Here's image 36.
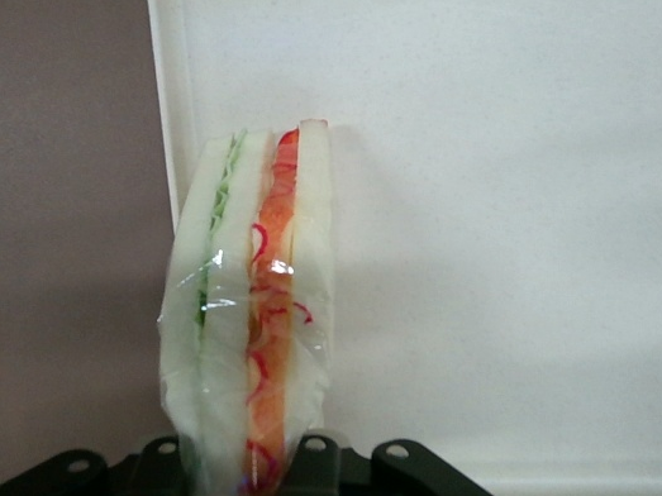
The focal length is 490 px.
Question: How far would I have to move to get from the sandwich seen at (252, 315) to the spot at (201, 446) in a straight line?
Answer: 3.5 cm.

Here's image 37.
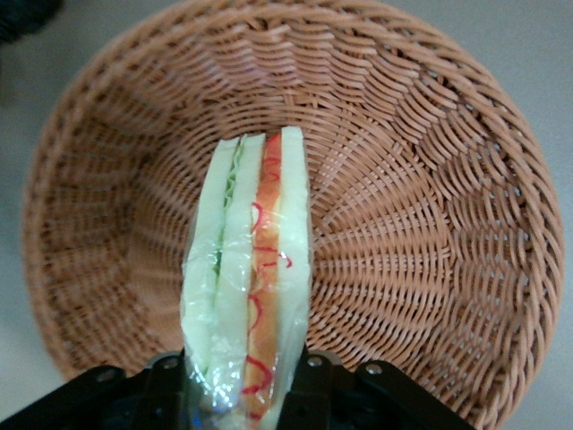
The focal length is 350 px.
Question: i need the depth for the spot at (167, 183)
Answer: 22.5 cm.

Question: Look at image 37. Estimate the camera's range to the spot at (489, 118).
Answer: 15.5 cm.

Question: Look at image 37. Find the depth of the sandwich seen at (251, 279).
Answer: 12.3 cm.

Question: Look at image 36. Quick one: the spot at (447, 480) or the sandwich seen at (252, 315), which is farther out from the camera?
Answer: The sandwich seen at (252, 315).

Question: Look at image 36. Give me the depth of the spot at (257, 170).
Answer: 16.8 cm.

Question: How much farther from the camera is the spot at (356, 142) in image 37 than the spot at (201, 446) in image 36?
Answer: 8.8 cm.

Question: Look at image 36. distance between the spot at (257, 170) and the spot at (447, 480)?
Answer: 11.1 cm.

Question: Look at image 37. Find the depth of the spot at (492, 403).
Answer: 18.1 cm.

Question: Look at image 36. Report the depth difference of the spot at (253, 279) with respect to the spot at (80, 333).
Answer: -8.5 cm.

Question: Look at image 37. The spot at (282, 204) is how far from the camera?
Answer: 13.9 cm.

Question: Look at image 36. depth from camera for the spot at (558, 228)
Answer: 20.0 cm.

